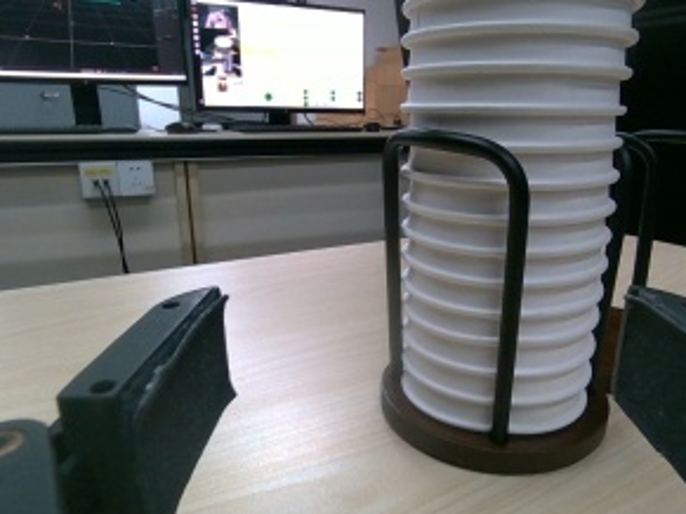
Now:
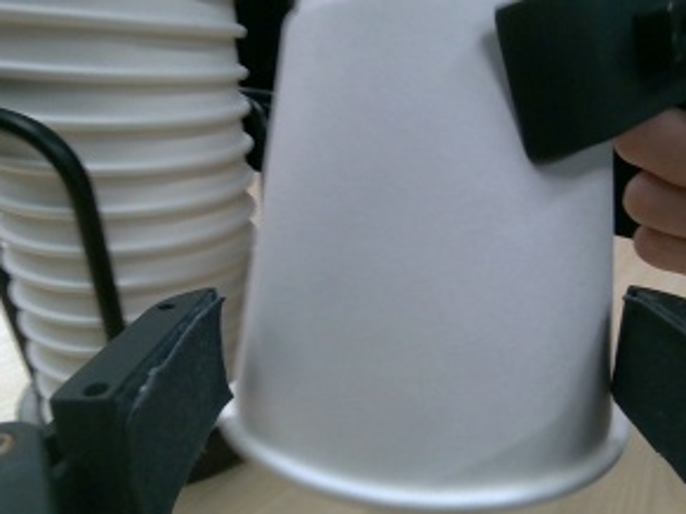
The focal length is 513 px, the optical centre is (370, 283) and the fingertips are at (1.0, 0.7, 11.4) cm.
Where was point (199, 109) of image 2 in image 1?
[599, 137]
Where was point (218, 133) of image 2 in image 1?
[605, 159]
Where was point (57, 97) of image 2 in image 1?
[501, 126]
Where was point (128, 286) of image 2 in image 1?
[530, 284]
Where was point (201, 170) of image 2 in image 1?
[589, 190]
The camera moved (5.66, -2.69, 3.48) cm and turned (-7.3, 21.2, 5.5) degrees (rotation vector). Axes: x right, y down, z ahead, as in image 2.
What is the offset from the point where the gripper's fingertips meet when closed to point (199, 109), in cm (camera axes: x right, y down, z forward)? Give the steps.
Match in image 1: (599, 137)
Lens distortion: small
Corrected for the turn = (599, 137) rotated by (7.3, -21.2, -5.5) degrees = (384, 67)
Shift in x = 384 − 199 = 185 px
Pixels from centre = 384 − 370 = 14 px
Depth = (focal length × move right − pixels from centre × move ahead) ÷ shift = (513 × 5.66 − 14 × 3.48) ÷ 185 = (2903.58 − 48.72) ÷ 185 = 2854.86 ÷ 185 = 15.4 cm
Right of the camera = (x − centre x) × depth ÷ focal length = (199 − 370) × 15.4 ÷ 513 = -5.1 cm
Down from the camera = (y − centre y) × depth ÷ focal length = (109 − 283) × 15.4 ÷ 513 = -5.2 cm
Offset = (right, down, depth) − fingertips = (-5.1, -5.2, 15.4) − (1.0, 0.7, 11.4) = (-6.1, -5.9, 4.0) cm
If I closed now, would that point be between the fingertips? no
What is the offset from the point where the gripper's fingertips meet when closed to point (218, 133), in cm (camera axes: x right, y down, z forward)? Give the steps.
Match in image 1: (605, 159)
Lens distortion: small
Corrected for the turn = (605, 159) rotated by (7.3, -21.2, -5.5) degrees = (390, 89)
Shift in x = 390 − 218 = 172 px
Pixels from centre = 390 − 370 = 20 px
Depth = (focal length × move right − pixels from centre × move ahead) ÷ shift = (513 × 5.66 − 20 × 3.48) ÷ 172 = (2903.58 − 69.6) ÷ 172 = 2833.98 ÷ 172 = 16.5 cm
Right of the camera = (x − centre x) × depth ÷ focal length = (218 − 370) × 16.5 ÷ 513 = -4.9 cm
Down from the camera = (y − centre y) × depth ÷ focal length = (133 − 283) × 16.5 ÷ 513 = -4.8 cm
Offset = (right, down, depth) − fingertips = (-4.9, -4.8, 16.5) − (1.0, 0.7, 11.4) = (-5.9, -5.5, 5.1) cm
If I closed now, would that point be between the fingertips? no
